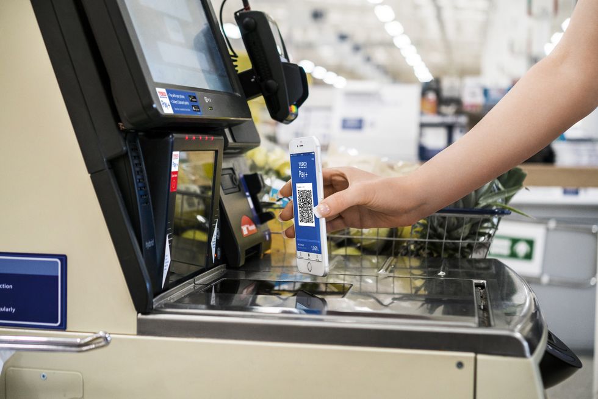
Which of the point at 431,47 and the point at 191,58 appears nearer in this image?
the point at 191,58

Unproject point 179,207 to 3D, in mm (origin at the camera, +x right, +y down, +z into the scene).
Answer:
(-292, 20, 1338)

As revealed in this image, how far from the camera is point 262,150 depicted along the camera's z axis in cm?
162

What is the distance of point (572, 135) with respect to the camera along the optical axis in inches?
212

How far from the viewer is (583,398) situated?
2748mm

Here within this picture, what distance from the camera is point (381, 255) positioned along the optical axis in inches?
50.8

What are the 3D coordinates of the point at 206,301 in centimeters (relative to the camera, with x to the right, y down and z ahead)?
(-14, 16, 86)

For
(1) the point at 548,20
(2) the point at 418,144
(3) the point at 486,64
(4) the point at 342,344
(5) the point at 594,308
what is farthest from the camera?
(3) the point at 486,64

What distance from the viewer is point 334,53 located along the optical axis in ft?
51.7

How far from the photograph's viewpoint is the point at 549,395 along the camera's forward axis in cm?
282

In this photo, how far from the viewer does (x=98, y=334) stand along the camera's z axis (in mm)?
761

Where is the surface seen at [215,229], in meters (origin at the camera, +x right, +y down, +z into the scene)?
(-0.16, 0.06, 1.04)

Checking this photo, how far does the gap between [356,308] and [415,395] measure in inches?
5.7

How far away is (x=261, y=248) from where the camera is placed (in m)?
1.21

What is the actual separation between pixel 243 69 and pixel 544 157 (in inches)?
136

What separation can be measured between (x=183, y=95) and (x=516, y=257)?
3339 millimetres

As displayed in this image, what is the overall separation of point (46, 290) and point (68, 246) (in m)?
0.08

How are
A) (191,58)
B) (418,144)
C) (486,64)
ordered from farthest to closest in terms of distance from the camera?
(486,64) → (418,144) → (191,58)

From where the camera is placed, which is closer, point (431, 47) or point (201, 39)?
point (201, 39)

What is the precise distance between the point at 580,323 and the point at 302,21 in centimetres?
952

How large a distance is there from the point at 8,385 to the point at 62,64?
495 mm

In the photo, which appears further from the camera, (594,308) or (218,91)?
(594,308)

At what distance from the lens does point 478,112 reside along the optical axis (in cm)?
571
